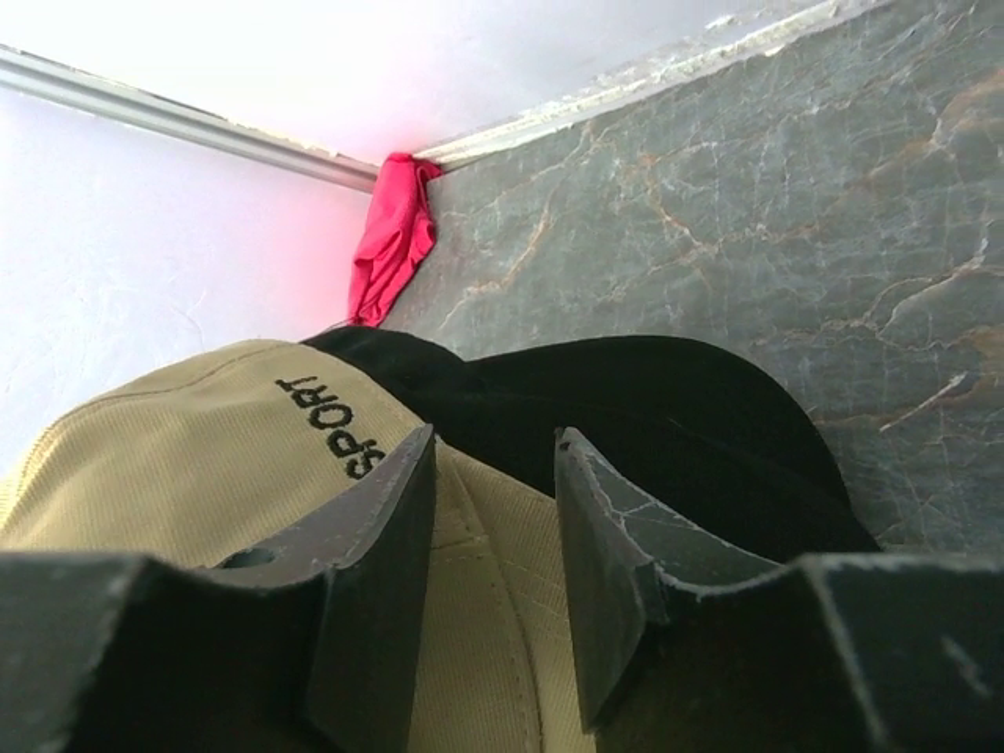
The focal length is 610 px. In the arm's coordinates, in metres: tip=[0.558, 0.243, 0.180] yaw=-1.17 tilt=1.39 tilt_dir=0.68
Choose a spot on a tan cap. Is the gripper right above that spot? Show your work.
Tan cap: at (214, 451)
Where the gripper would land: (543, 454)
Gap right in the picture ≈ -0.032 m
Gap up in the picture ≈ -0.002 m
Picture right, in the arm's axes = (cos(yaw), sin(yaw)) = (cos(-1.17), sin(-1.17)) = (0.390, -0.921)
Picture up, in the arm's axes = (-sin(yaw), cos(yaw)) = (0.921, 0.390)
Move = gap right × picture right + gap up × picture up = -0.032 × (0.390, -0.921) + (-0.002) × (0.921, 0.390) = (-0.014, 0.029) m
New position = tip + move = (0.558, 0.243) + (-0.014, 0.029) = (0.544, 0.272) m
Length of the move = √((-0.014)² + 0.029²) = 0.032 m
Lined up (within 0.02 m)? 0.032 ≥ 0.02, so no
